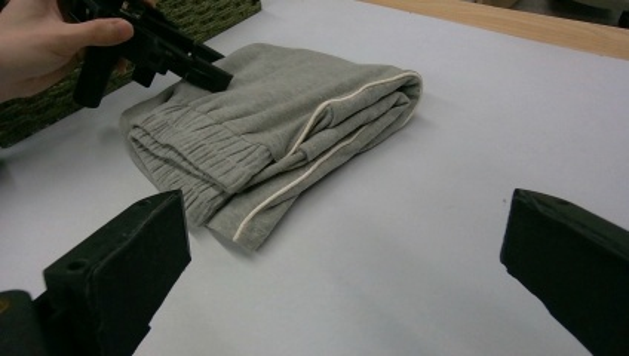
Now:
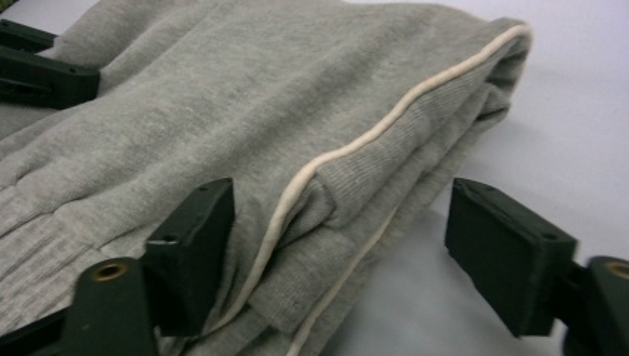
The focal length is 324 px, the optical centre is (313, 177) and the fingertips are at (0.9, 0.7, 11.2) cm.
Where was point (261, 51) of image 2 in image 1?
[315, 77]
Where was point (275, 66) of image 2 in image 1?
[320, 82]
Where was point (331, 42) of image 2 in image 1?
[346, 75]
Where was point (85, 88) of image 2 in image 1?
[224, 82]
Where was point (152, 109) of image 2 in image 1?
[266, 92]
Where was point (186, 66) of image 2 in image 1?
[280, 80]
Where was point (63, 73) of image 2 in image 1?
[220, 72]
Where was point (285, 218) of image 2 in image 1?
[316, 118]
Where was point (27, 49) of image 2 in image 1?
[208, 60]
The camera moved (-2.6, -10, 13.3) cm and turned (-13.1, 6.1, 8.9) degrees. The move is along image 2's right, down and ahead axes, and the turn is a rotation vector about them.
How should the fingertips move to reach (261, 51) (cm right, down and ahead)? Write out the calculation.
Match in image 1: (315, 77)
Lens distortion: small
Corrected for the turn = (315, 77) rotated by (13.1, -6.1, -8.9) degrees = (255, -9)
Parallax in y = -9 - 51 = -60 px
Pixels from centre = -9 - 177 = -186 px
Depth = (focal length * move down - pixels from centre * move ahead) / parallax = (324 * (-10) - (-186) * 13.3) / (-60) = (-3240 - (-2473.8)) / (-60) = -766.2 / (-60) = 12.8 cm
Right of the camera = (x - centre x) * depth / focal length = (261 - 313) * 12.8 / 324 = -2.1 cm
Down from the camera = (y - centre y) * depth / focal length = (51 - 177) * 12.8 / 324 = -5.0 cm
Offset = (right, down, depth) - fingertips = (-2.1, -5.0, 12.8) - (0.9, 0.7, 11.2) = (-3.0, -5.7, 1.6) cm
Would the fingertips close on that exact spot? no
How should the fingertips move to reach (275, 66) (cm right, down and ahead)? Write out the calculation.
Match in image 1: (320, 82)
Lens distortion: small
Corrected for the turn = (320, 82) rotated by (13.1, -6.1, -8.9) degrees = (262, -4)
Parallax in y = -4 - 66 = -70 px
Pixels from centre = -4 - 177 = -181 px
Depth = (focal length * move down - pixels from centre * move ahead) / parallax = (324 * (-10) - (-181) * 13.3) / (-70) = (-3240 - (-2407.3)) / (-70) = -832.7 / (-70) = 11.9 cm
Right of the camera = (x - centre x) * depth / focal length = (275 - 313) * 11.9 / 324 = -1.4 cm
Down from the camera = (y - centre y) * depth / focal length = (66 - 177) * 11.9 / 324 = -4.1 cm
Offset = (right, down, depth) - fingertips = (-1.4, -4.1, 11.9) - (0.9, 0.7, 11.2) = (-2.3, -4.8, 0.7) cm
Would the fingertips close on that exact spot? no
